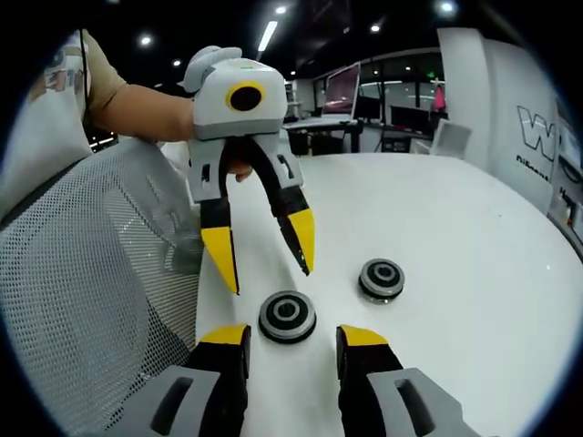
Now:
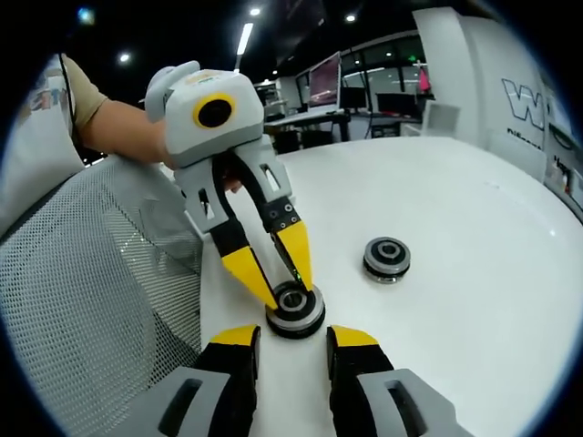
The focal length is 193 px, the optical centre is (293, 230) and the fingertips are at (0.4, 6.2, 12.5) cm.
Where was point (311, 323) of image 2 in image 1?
[302, 333]
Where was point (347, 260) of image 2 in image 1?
[343, 276]
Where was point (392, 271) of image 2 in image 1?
[385, 293]
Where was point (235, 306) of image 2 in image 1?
[232, 310]
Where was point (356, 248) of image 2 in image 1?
[353, 266]
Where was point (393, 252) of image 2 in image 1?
[388, 275]
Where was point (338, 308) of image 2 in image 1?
[330, 321]
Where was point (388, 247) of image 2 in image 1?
[384, 269]
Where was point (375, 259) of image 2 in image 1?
[370, 279]
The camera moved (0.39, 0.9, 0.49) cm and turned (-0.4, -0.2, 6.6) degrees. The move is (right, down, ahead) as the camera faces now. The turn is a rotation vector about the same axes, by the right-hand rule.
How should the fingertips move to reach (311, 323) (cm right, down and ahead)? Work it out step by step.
In image 1: (302, 333)
Lens distortion: small
Corrected for the turn = (302, 333) rotated by (0.4, 0.2, -6.6) degrees = (314, 330)
Parallax in y = 330 - 323 = 7 px, too small to triangulate
Estimated depth ≈ 11.7 cm
Right of the camera ≈ 1.2 cm
Down from the camera ≈ 6.2 cm
Offset = (right, down, depth) - fingertips = (1.2, 6.2, 11.7) - (0.4, 6.2, 12.5) = (0.8, 0.0, -0.8) cm
Between the fingers? yes
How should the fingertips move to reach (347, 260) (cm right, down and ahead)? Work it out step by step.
In image 1: (343, 276)
Lens distortion: small
Corrected for the turn = (343, 276) rotated by (0.4, 0.2, -6.6) degrees = (349, 269)
Parallax in y = 269 - 260 = 9 px, too small to triangulate
Estimated depth ≈ 17.5 cm
Right of the camera ≈ 5.1 cm
Down from the camera ≈ 2.8 cm
Offset = (right, down, depth) - fingertips = (5.1, 2.8, 17.5) - (0.4, 6.2, 12.5) = (4.7, -3.4, 5.0) cm
Between the fingers? no
